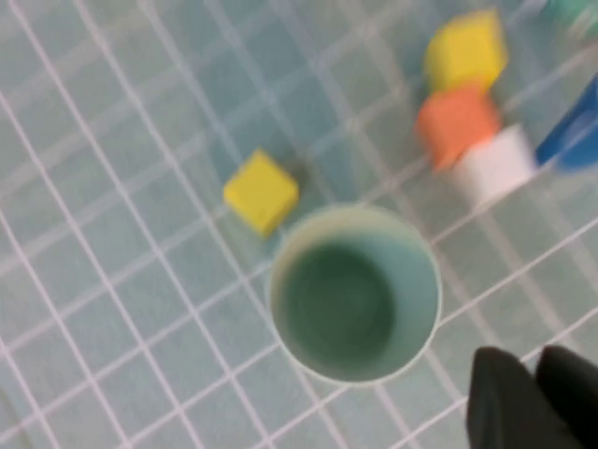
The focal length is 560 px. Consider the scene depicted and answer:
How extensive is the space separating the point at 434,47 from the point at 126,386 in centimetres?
29.4

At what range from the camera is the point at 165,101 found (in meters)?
0.393

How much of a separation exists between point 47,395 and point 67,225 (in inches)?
4.32

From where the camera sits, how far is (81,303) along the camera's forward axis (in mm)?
372

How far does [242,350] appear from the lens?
1.201ft

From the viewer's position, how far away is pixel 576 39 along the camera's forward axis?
0.395m

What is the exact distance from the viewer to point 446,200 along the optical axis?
0.379 metres

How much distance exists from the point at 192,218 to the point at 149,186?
0.037 meters

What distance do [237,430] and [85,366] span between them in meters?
0.106

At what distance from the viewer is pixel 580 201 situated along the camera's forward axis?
0.376 metres

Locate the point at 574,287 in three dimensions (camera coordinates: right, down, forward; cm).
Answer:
(18.3, 3.6, 36.9)

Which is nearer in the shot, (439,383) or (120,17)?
(439,383)

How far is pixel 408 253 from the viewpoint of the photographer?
0.967 feet

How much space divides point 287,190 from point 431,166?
10.5cm

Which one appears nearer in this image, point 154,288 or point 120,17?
point 154,288

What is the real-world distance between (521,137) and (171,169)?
0.782ft

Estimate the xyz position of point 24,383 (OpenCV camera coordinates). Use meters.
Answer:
(-0.171, 0.097, 0.365)

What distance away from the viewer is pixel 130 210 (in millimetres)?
381

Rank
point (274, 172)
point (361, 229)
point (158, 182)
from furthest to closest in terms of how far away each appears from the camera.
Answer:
point (158, 182) → point (274, 172) → point (361, 229)

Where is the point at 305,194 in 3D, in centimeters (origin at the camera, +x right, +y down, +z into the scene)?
(0.9, -2.6, 38.1)

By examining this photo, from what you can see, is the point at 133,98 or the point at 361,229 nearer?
the point at 361,229

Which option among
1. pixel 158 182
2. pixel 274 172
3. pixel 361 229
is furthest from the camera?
pixel 158 182

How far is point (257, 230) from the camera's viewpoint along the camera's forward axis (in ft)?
1.178
